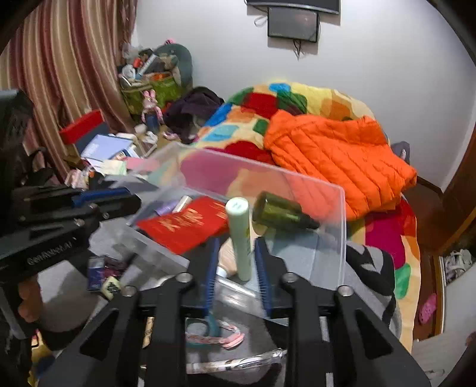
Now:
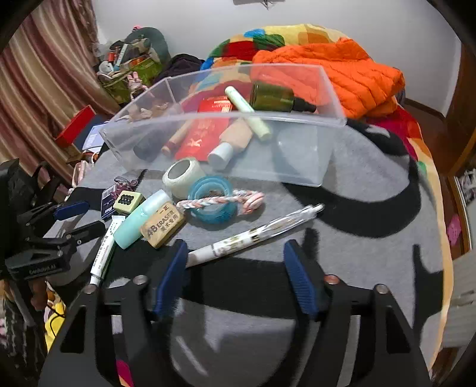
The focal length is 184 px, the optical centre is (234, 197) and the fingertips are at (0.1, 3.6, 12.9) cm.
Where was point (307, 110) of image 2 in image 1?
[310, 228]
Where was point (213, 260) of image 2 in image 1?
[192, 374]
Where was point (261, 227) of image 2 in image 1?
[235, 360]
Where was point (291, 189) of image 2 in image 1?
[269, 328]
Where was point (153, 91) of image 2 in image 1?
[158, 157]
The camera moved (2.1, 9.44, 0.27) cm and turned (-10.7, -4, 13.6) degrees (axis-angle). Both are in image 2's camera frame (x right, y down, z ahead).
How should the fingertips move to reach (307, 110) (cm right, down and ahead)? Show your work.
Same point in image 1: (310, 228)
Lens distortion: too large to triangulate
Estimated depth ≈ 22.3 cm
Right of the camera ≈ 10.2 cm
Down from the camera ≈ -12.2 cm
From the fingertips = (right, down, depth) − fingertips = (10.2, -12.2, 22.3) − (0.1, 3.6, 12.9) = (10.1, -15.8, 9.4) cm
Is that point where the fingertips would close? no
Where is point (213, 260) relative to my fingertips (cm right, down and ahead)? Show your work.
Same point in image 1: (192, 374)
Lens distortion: too large to triangulate
Estimated depth ≈ 13.5 cm
Right of the camera ≈ -1.6 cm
Down from the camera ≈ 4.9 cm
From the fingertips = (right, down, depth) − fingertips = (-1.6, 4.9, 13.5) − (0.1, 3.6, 12.9) = (-1.7, 1.3, 0.6) cm
Is that point where the fingertips would close? maybe
